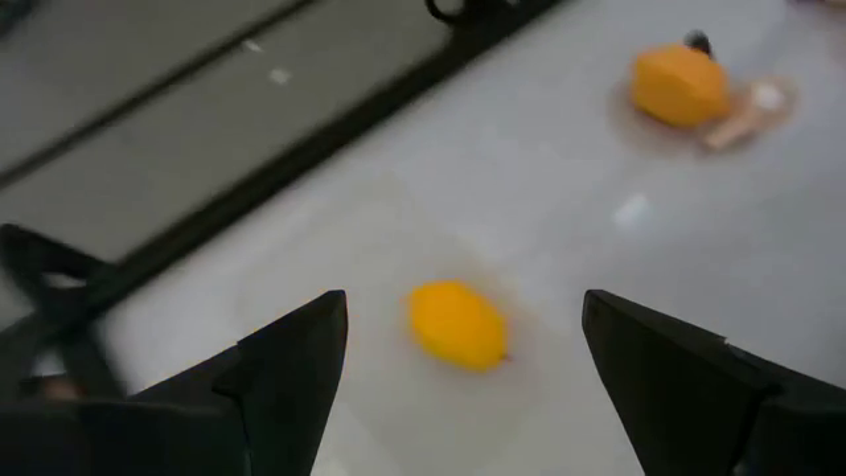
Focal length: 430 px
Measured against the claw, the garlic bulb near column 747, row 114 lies right.
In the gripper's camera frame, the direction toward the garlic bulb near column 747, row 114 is up.
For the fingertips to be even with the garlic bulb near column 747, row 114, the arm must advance 239 millimeters.
